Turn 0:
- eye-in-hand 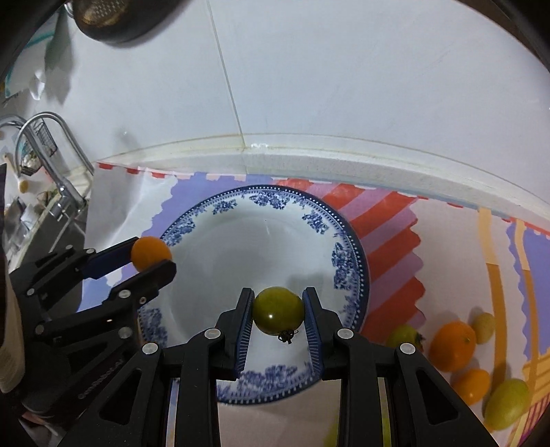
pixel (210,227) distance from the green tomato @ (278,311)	151 millimeters
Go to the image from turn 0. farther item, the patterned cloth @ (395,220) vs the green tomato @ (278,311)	The patterned cloth
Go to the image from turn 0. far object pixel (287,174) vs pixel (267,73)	Pixel (287,174)
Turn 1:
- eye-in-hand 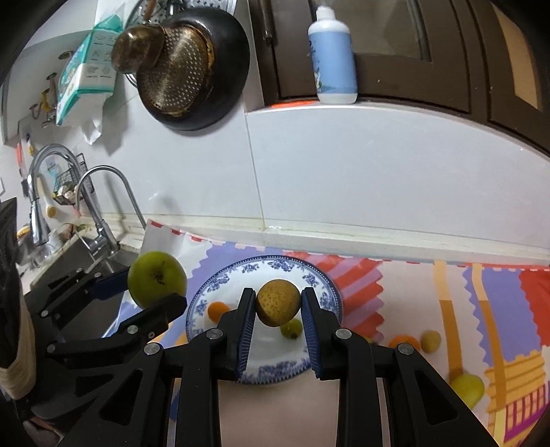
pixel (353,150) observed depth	258 millimeters
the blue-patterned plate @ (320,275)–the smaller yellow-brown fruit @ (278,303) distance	216 millimeters
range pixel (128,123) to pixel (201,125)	226 millimeters
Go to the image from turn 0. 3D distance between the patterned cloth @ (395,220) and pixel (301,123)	144 millimeters
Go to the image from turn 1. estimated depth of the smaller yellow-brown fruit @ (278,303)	106 millimeters
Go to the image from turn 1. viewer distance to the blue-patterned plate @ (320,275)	311 millimeters
